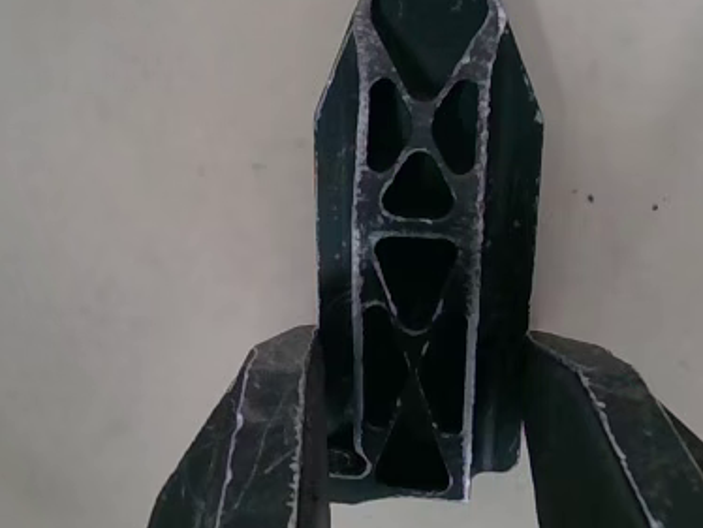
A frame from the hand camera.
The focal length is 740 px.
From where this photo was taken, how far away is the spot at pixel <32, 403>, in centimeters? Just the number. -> 12.7
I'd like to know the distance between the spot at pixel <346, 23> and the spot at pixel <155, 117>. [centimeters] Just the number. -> 3.0
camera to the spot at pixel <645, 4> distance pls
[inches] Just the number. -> 3.2
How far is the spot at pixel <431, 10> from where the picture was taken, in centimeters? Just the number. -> 8.0
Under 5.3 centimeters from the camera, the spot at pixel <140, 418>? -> nope
